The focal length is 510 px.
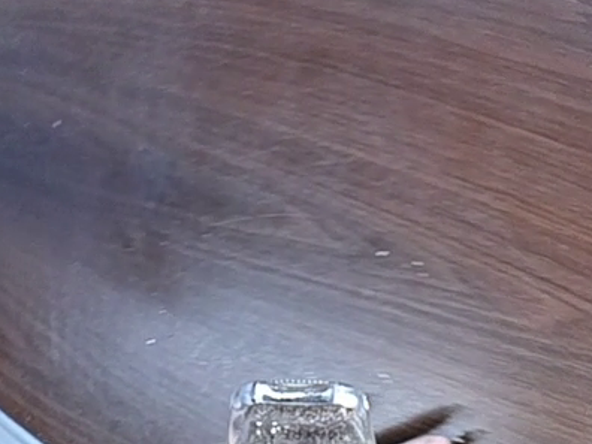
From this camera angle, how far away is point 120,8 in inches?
14.38

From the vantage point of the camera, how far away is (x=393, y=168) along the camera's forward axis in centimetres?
29.8

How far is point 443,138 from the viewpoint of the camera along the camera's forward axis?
288 millimetres

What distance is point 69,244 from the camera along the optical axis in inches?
15.05

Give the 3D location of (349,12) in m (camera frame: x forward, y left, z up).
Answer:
(0.306, -0.034, 0.134)

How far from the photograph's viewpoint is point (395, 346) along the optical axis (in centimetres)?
29.9

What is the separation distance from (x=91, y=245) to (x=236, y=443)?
0.995 feet

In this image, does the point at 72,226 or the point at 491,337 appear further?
the point at 72,226

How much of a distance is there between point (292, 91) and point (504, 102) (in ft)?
0.431

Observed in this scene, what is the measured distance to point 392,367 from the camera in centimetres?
29.9

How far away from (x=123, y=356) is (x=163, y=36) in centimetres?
24.3

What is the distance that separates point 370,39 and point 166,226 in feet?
0.611

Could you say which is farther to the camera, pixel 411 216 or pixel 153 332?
pixel 153 332

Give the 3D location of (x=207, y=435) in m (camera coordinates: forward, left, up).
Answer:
(0.343, 0.065, -0.155)

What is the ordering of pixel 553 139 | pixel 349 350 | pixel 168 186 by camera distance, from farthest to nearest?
pixel 168 186
pixel 349 350
pixel 553 139

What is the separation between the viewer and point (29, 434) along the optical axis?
410mm

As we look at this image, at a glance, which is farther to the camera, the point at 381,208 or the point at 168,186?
the point at 168,186

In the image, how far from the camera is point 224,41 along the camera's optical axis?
0.334 meters

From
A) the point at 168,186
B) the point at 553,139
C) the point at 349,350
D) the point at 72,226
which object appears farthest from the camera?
the point at 72,226

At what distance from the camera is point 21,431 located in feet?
1.357

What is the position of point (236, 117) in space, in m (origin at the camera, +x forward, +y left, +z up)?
(0.332, 0.039, 0.070)

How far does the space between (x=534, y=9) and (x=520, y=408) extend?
0.795 ft

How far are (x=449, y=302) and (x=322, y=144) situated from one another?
12.3 centimetres
